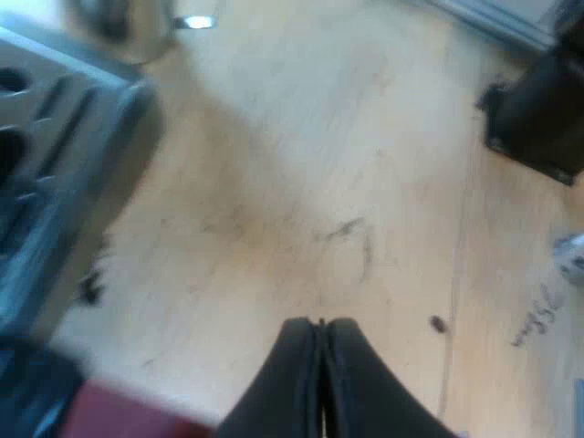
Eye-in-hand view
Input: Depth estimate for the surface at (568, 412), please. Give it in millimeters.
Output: 384 mm
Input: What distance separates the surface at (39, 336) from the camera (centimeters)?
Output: 27.4 cm
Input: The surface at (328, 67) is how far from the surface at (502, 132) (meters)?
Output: 0.158 m
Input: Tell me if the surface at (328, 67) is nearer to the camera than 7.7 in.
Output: No
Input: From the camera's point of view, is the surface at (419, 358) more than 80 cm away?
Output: No
